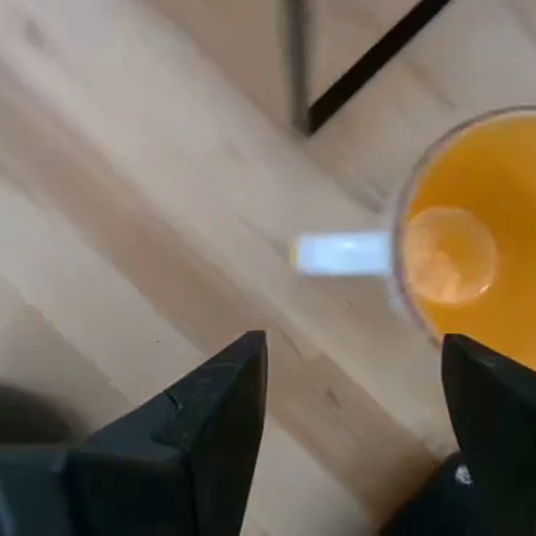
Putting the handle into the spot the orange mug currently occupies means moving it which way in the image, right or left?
right
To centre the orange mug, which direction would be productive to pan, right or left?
right
